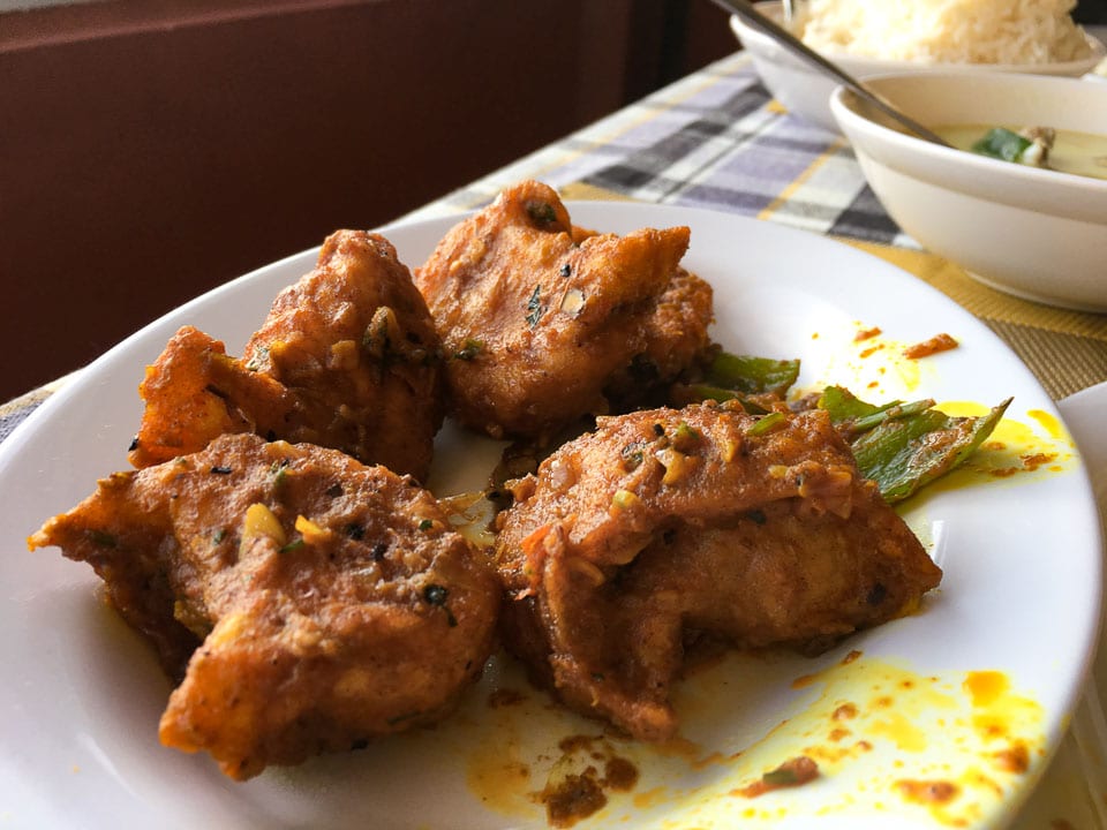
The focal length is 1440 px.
From the lens, the fried food piece with ridged crust at (288, 596) is about 9.4 inches away.
From the image, the width of the fried food piece with ridged crust at (288, 596) is estimated at 2.3 inches.
